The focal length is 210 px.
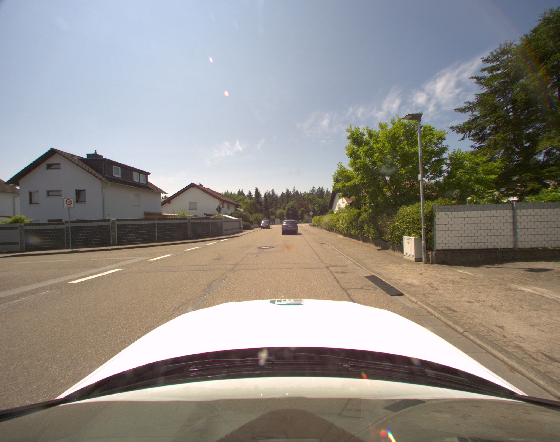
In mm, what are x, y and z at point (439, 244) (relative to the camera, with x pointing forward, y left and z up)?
(6759, -5008, -801)

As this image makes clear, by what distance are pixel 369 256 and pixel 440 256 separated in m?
2.25

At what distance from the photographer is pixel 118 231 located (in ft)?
50.3

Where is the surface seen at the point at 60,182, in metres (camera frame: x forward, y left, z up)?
(19.77, 21.13, 3.52)

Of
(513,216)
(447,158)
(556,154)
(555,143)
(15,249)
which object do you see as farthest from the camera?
(15,249)

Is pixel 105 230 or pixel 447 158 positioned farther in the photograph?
pixel 105 230

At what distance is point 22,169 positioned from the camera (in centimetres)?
1922

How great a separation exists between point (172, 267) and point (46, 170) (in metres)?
23.5

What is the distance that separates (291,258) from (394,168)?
6956mm

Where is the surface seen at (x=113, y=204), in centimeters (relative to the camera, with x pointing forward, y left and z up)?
(2104, 1709, 151)

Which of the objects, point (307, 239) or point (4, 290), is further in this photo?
point (307, 239)

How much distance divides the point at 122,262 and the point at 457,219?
38.9 feet

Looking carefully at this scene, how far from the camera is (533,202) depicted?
690 centimetres

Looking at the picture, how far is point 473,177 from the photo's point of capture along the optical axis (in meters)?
9.76

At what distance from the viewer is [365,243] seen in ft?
40.5

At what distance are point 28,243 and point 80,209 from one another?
6427mm

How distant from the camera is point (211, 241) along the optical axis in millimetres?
16693

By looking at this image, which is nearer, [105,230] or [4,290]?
[4,290]

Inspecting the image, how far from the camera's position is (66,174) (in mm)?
19746

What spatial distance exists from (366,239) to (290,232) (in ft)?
35.7

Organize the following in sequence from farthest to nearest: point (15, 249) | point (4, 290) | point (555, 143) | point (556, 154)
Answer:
point (15, 249) → point (556, 154) → point (555, 143) → point (4, 290)

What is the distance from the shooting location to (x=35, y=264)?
7.87 meters

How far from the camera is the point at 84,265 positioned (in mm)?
7508
